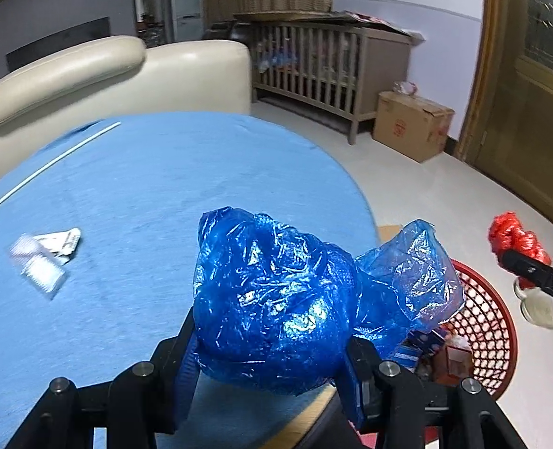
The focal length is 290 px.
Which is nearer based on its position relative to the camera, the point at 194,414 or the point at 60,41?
the point at 194,414

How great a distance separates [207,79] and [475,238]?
143.7 cm

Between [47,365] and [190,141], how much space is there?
47.3cm

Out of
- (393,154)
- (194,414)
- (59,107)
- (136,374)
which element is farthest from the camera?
(393,154)

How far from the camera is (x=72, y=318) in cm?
23.6

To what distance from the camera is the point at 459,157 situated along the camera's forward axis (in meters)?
1.915

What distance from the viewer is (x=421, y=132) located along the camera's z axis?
67.11 inches

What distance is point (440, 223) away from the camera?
1.347m

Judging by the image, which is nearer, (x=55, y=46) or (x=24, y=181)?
(x=24, y=181)

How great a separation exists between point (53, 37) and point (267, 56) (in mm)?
3300

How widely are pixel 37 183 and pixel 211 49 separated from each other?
64.2 cm

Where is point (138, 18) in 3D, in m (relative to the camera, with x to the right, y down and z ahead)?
(-2.133, -3.331, 3.351)

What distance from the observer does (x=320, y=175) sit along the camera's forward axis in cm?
44.7

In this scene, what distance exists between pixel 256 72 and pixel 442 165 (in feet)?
5.932

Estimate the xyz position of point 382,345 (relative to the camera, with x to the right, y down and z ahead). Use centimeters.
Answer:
(4.3, 4.8, 10.3)

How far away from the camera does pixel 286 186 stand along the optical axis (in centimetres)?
42.1

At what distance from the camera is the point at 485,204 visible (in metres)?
1.503

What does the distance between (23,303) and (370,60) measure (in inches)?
79.37

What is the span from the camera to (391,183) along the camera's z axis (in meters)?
1.602

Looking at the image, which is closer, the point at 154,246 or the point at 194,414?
the point at 194,414

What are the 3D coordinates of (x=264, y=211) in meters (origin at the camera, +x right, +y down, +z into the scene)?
(-0.015, -0.017, 0.376)

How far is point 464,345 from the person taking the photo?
1.061 ft

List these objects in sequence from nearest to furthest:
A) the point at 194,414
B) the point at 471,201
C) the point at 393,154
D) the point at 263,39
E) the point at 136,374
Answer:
the point at 136,374, the point at 194,414, the point at 471,201, the point at 393,154, the point at 263,39
